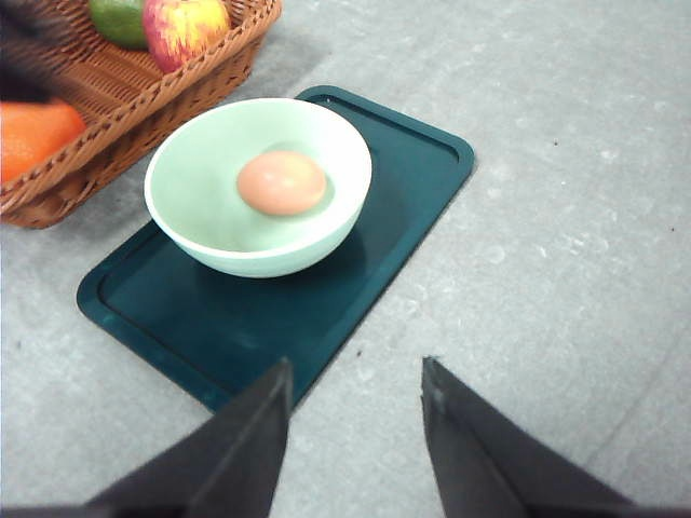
Q: Would a negative result for the width of the reddish-brown egg at 282,181 minus the width of the bowl at 259,186 indicate a calculation mistake?
A: no
Q: Should the robot plan a wider path for the reddish-brown egg at 282,181 than for the bowl at 259,186?
A: no
